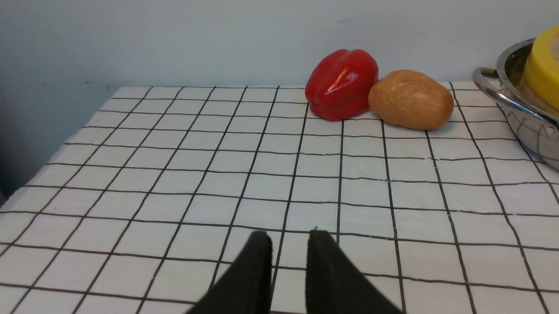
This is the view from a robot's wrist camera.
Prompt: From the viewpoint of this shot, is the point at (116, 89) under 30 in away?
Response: yes

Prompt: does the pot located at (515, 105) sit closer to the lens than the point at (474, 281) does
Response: no

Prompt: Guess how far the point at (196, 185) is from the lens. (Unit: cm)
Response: 39.8 cm

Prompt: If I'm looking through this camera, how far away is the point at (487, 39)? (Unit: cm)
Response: 51.9 cm

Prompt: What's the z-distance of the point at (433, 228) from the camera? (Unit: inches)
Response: 13.2 in

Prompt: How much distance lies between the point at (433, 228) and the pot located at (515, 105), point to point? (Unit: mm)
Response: 138 mm

